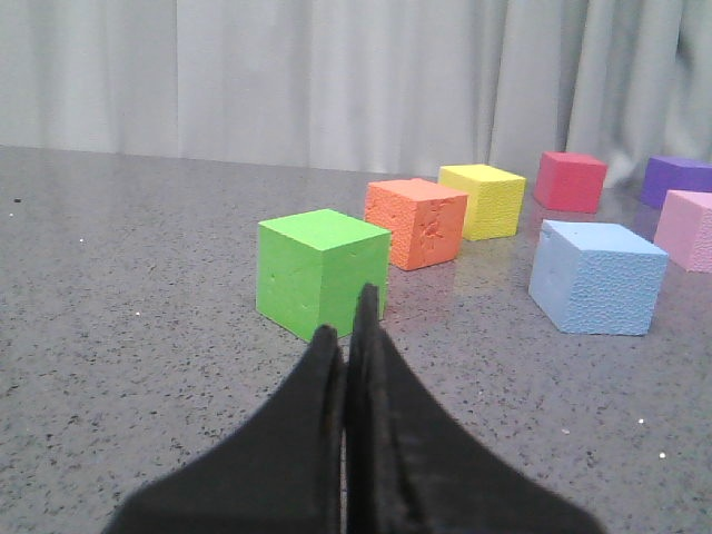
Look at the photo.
Which is nearer in depth, the green cube at pixel x=319, y=255 or the red cube at pixel x=570, y=180?
(a) the red cube
(b) the green cube
(b) the green cube

